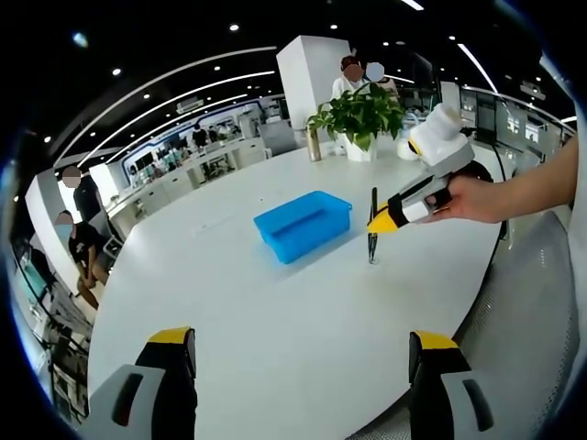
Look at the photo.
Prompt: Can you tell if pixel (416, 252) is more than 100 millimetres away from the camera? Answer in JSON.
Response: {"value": true}

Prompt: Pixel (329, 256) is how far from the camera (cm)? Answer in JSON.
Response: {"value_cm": 34}

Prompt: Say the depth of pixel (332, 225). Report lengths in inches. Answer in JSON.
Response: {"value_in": 14}

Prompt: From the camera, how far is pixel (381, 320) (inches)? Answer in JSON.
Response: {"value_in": 9}

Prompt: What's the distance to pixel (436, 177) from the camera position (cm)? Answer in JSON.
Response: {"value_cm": 18}

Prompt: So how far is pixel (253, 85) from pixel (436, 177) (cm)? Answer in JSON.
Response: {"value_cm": 571}

